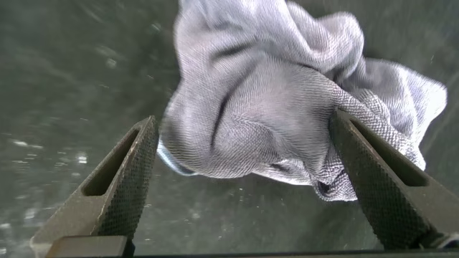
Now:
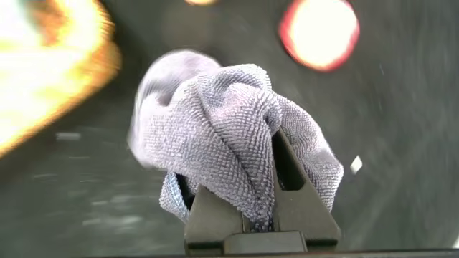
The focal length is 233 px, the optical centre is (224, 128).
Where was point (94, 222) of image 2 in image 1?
out of view
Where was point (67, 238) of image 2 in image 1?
out of view
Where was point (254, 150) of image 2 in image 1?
moved
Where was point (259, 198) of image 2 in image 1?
moved
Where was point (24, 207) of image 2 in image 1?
out of view
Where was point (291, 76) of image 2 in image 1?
out of view
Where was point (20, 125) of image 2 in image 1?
out of view
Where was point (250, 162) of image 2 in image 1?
moved
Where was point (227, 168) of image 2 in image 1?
moved
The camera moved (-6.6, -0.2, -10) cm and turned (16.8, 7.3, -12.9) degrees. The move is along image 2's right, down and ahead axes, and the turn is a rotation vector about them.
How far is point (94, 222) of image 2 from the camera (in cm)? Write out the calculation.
In image 1: out of view, so can't triangulate
Depth ≈ 20.1 cm
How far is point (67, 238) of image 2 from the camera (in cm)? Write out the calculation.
In image 1: out of view, so can't triangulate
Depth ≈ 19.5 cm
